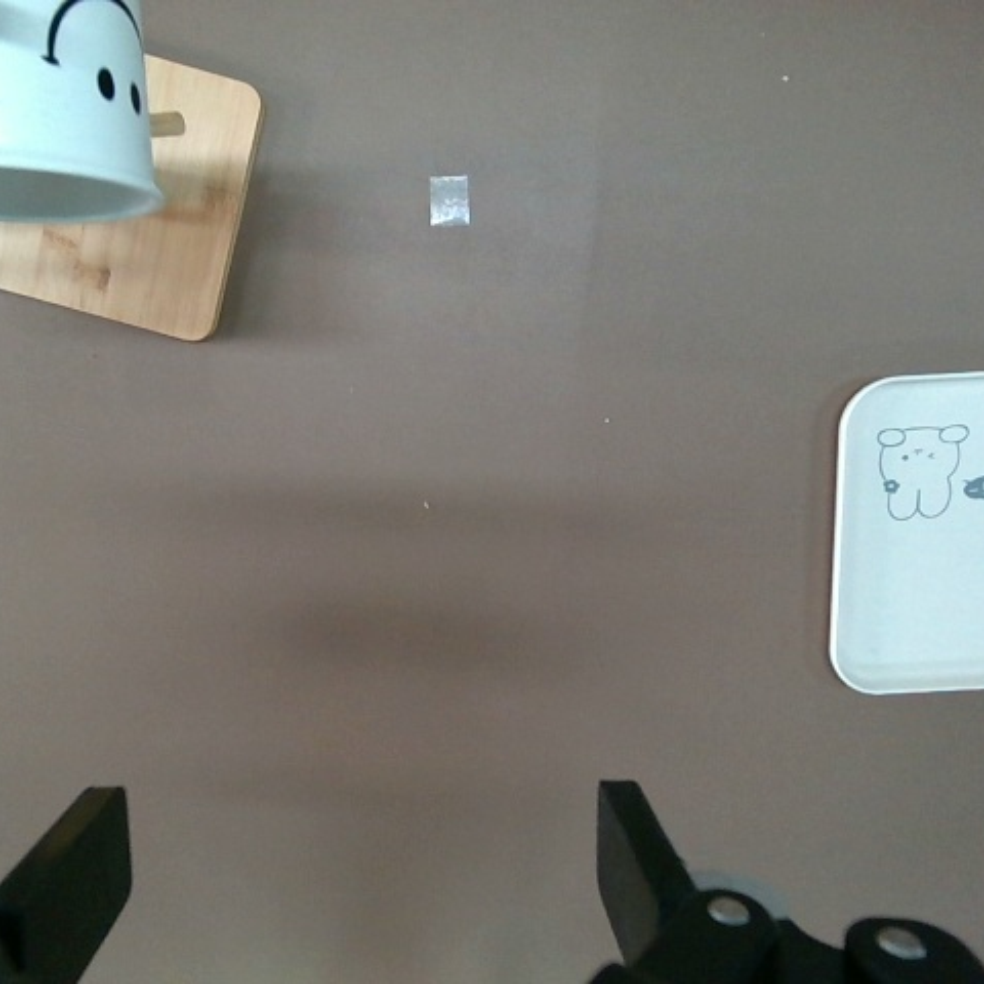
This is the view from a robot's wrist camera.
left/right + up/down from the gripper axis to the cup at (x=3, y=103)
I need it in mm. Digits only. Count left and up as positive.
106, 168
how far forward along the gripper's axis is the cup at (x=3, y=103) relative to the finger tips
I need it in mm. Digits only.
70
